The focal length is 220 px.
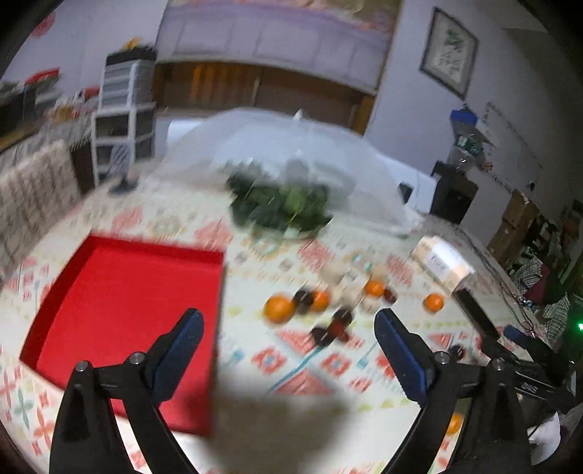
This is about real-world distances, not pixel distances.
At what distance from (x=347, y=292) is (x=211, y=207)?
12.48 inches

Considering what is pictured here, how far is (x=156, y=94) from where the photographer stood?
3.625ft

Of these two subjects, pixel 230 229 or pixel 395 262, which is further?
pixel 395 262

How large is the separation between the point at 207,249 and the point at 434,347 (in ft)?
1.235

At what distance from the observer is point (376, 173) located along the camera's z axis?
526 millimetres

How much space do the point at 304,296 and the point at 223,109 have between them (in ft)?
5.122

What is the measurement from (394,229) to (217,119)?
521 millimetres

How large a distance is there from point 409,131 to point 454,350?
61.62 inches

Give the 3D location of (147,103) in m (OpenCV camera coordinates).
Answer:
(-0.951, -0.963, 1.038)

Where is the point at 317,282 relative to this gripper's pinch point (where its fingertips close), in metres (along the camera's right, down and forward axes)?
(0.043, 0.019, 0.212)

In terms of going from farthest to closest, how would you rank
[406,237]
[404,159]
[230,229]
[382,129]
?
[404,159], [382,129], [406,237], [230,229]

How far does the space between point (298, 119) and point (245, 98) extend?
106.6 centimetres

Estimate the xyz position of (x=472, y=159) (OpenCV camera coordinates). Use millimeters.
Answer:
(1427, -687, 1211)

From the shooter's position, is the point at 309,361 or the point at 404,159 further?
the point at 404,159

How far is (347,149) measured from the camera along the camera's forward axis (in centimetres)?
54.0

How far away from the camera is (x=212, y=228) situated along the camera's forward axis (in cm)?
38.9

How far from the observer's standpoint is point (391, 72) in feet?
3.404

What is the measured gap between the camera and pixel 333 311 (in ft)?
0.995

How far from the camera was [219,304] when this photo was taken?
0.268m

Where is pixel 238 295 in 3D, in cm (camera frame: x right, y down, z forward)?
(-6.8, 6.4, 28.7)

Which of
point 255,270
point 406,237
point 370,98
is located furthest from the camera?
point 370,98

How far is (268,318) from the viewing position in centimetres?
24.8

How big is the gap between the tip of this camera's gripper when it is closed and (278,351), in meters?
0.136

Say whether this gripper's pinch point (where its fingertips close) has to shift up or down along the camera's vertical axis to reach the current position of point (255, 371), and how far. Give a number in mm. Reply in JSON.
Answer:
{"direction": "down", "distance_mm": 97}

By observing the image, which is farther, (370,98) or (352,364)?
(370,98)

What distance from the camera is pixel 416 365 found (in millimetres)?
63

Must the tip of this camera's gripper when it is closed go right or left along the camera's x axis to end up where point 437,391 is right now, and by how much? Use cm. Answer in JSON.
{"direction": "right", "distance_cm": 4.8}
